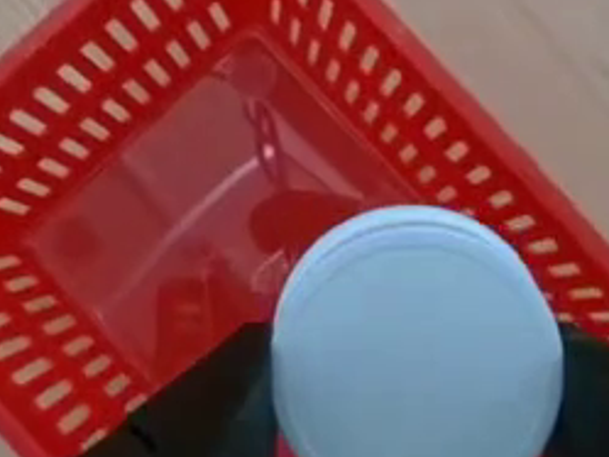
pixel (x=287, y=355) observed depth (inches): 3.8
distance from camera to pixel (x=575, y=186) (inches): 8.4
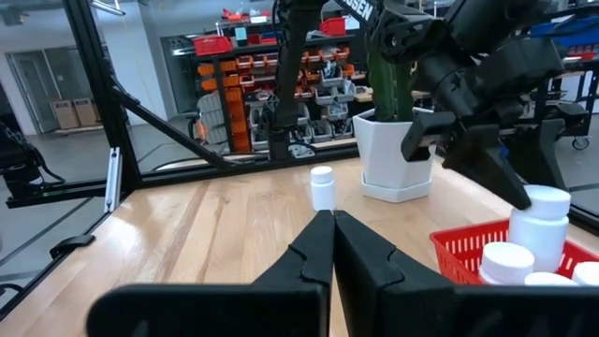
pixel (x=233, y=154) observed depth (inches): 33.2
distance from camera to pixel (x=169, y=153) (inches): 133.6
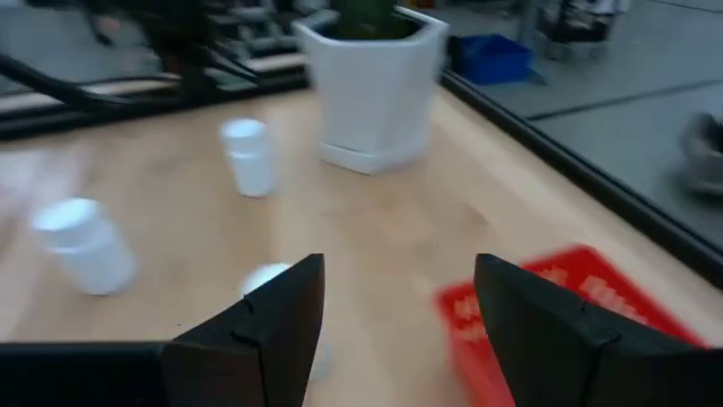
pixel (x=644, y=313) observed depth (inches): 8.0
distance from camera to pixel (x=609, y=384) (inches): 2.1
